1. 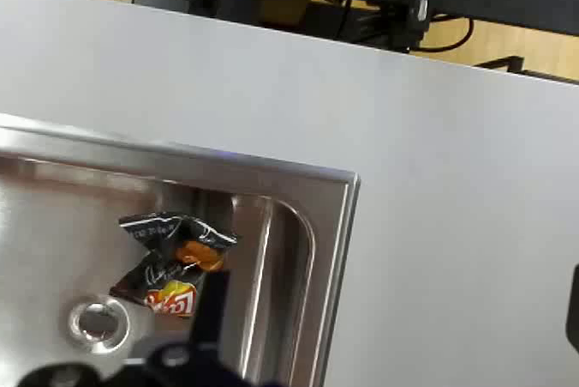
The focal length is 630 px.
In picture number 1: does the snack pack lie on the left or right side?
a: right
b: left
b

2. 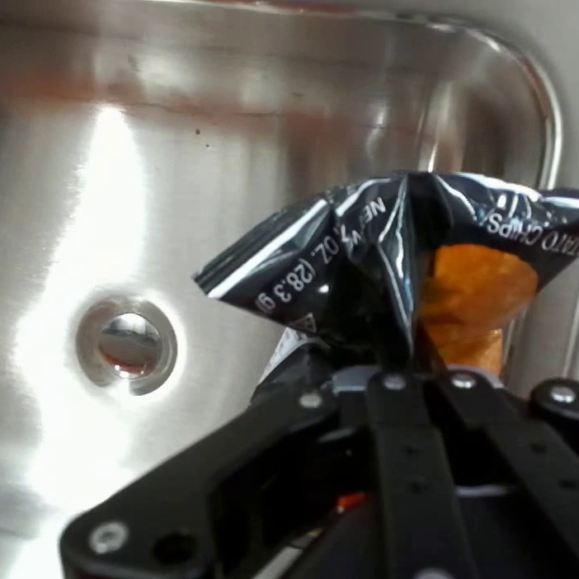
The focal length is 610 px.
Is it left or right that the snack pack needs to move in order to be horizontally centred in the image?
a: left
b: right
a

